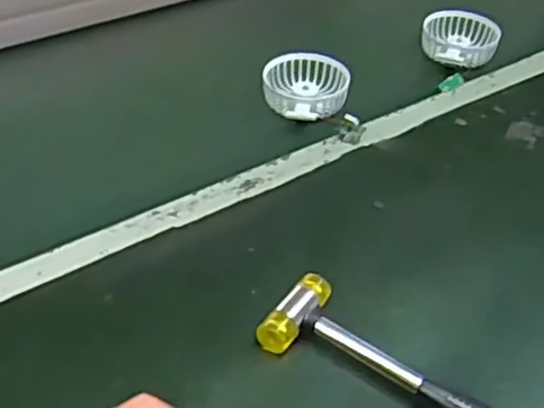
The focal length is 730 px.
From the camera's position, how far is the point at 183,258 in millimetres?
546

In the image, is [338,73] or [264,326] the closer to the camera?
[264,326]

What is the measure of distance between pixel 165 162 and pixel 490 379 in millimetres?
338

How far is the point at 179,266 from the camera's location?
0.539 metres

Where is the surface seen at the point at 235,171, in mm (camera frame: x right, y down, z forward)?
(-33, -29, 660)

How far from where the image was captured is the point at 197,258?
1.792ft

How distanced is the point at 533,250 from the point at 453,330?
10.7 cm

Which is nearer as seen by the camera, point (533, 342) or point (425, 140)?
point (533, 342)

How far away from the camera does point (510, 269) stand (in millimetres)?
551

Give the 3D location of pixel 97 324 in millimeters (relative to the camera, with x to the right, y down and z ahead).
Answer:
(-119, 82, 502)

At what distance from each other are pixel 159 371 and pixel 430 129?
0.358 meters

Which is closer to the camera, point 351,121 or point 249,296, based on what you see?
point 249,296

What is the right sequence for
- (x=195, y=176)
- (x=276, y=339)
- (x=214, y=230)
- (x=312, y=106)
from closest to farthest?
(x=276, y=339), (x=214, y=230), (x=195, y=176), (x=312, y=106)

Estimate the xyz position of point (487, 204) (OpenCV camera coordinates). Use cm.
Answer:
(18.3, 0.0, 60.9)

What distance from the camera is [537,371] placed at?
49.7 centimetres

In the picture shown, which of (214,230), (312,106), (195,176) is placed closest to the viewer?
(214,230)

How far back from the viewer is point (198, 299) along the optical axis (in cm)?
52.2

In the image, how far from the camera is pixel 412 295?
53.9 cm

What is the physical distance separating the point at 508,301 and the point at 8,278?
37.0cm

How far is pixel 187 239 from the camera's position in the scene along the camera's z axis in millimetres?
562

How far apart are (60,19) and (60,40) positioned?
42 mm

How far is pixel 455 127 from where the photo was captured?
691 mm

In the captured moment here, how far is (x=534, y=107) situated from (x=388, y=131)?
0.534 ft
